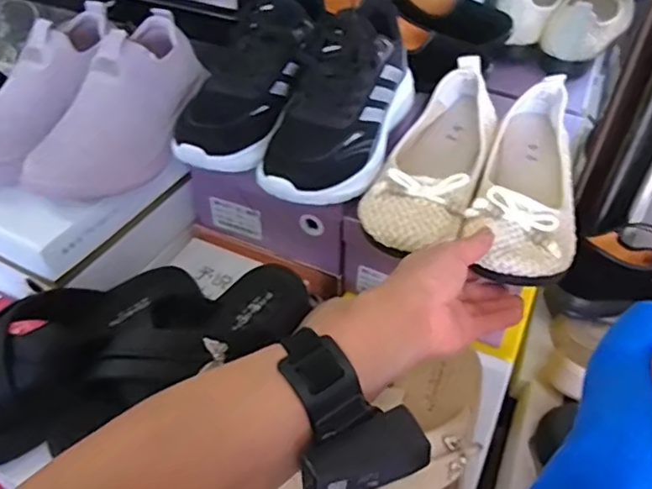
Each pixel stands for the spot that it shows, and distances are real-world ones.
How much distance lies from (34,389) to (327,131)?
312mm

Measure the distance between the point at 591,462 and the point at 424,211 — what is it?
0.787 ft

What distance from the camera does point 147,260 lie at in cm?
63.7

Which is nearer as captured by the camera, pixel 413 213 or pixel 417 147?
pixel 413 213

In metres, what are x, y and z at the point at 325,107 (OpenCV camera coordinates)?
(0.000, -0.121, 0.527)

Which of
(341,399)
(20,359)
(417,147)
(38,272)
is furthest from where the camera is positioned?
(417,147)

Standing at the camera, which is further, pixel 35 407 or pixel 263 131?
pixel 263 131

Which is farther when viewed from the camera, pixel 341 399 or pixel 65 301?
pixel 65 301

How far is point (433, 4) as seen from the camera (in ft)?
2.523

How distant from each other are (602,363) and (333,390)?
17.0cm

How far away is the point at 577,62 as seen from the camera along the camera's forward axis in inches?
29.64

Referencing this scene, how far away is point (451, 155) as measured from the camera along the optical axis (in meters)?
0.610

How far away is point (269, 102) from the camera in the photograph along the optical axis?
0.551m

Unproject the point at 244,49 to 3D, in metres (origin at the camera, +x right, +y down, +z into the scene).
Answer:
(-0.075, -0.181, 0.553)

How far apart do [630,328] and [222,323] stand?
33.3 centimetres

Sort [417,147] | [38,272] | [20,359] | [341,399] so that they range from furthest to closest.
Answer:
[417,147]
[38,272]
[20,359]
[341,399]

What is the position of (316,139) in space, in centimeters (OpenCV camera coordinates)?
(-0.8, -9.1, 51.3)

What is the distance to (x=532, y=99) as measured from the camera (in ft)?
1.941

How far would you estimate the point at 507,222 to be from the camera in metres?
0.483

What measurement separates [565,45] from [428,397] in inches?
19.23

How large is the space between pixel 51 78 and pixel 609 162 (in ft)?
1.955

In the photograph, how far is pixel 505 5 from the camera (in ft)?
2.425

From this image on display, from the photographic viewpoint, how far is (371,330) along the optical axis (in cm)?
36.3
